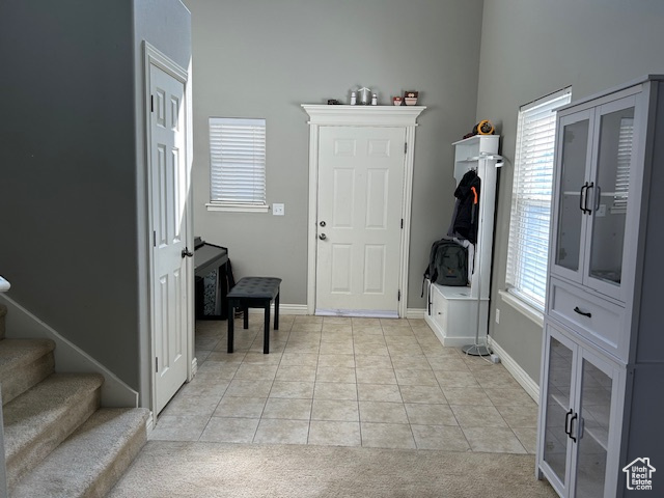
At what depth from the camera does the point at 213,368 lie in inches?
157

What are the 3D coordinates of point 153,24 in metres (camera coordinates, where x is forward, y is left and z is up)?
(2.83, 0.96, 1.21)

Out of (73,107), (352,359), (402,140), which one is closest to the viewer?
(73,107)

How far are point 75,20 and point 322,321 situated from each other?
3590 mm

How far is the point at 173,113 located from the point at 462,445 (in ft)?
8.50

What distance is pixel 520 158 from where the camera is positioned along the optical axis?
4004mm

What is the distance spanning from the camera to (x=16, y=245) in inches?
107

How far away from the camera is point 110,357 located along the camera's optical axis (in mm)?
2801

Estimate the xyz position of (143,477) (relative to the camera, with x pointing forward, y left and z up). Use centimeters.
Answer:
(247, 88, -107)

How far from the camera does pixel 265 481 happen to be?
2.46 m

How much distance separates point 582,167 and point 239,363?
2.92 m

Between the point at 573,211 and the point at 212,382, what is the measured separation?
104 inches

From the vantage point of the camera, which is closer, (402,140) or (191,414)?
(191,414)

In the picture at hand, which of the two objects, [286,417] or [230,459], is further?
[286,417]

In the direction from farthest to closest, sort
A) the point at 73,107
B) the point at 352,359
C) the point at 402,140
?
the point at 402,140, the point at 352,359, the point at 73,107

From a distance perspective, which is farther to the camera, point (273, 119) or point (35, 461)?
point (273, 119)

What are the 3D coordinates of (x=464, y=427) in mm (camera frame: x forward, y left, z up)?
(3092, -776, -1049)

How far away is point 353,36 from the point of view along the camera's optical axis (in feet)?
17.3

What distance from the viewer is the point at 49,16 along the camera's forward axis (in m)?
2.61

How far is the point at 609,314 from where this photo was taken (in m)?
1.91

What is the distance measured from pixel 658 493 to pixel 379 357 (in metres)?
2.62

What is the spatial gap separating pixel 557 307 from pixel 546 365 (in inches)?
11.8

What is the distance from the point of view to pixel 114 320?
9.07 feet
